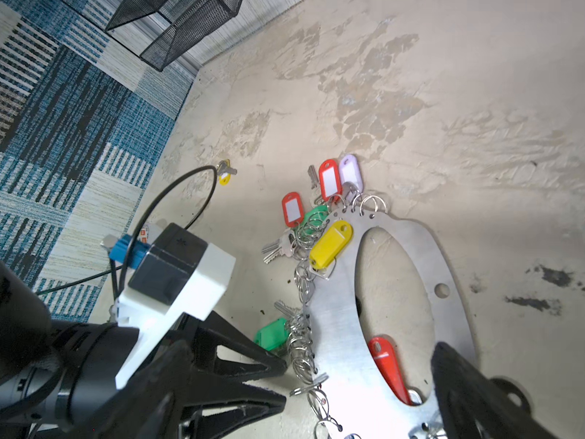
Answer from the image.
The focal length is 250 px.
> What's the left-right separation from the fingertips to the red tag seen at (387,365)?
5 cm to the right.
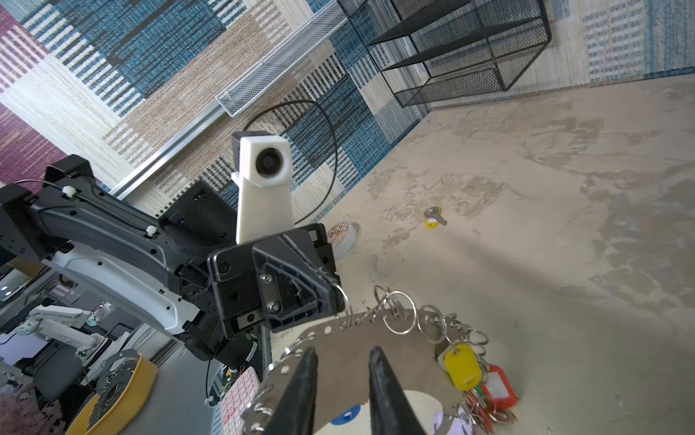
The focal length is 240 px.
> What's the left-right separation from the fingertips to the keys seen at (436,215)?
17 cm to the right.
